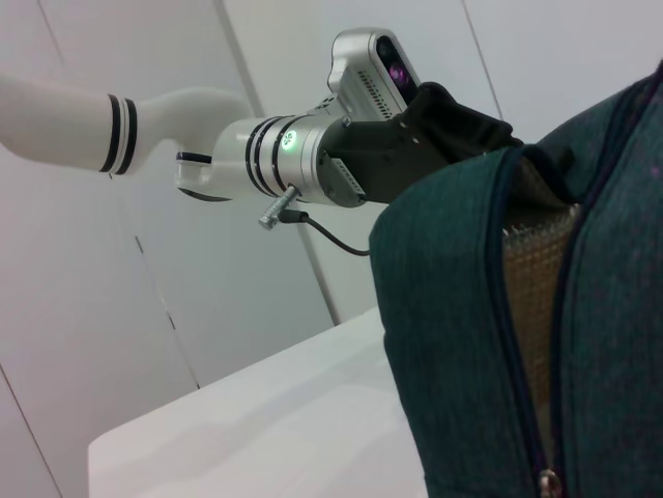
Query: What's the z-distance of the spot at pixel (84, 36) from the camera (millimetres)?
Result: Approximately 1237 millimetres.
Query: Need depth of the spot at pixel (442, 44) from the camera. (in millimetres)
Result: Around 749 millimetres.
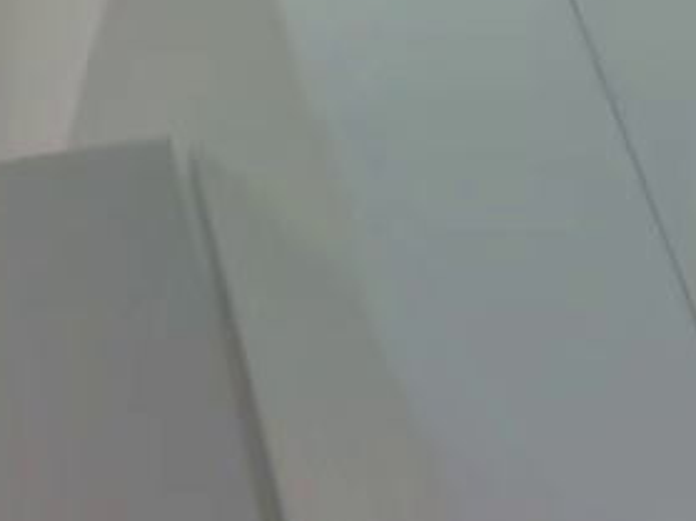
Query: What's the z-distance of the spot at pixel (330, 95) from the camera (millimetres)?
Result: Approximately 1087 millimetres.
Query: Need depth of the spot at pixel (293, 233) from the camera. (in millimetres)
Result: Around 1204 millimetres.
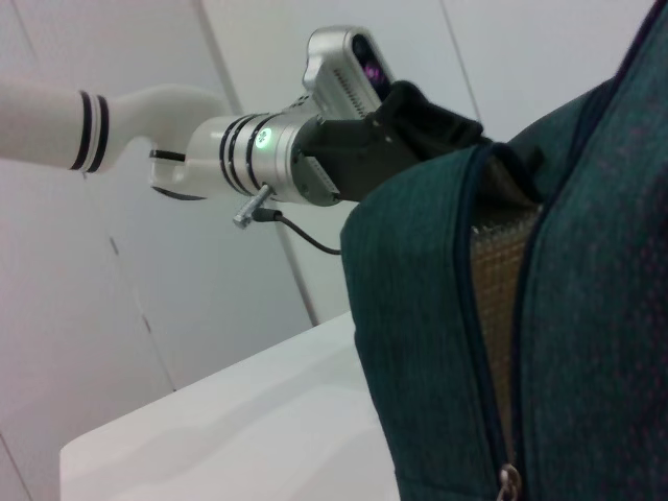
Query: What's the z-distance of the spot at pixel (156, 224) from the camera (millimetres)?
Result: Approximately 1314 millimetres.
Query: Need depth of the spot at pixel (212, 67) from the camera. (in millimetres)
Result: Around 1319 millimetres.
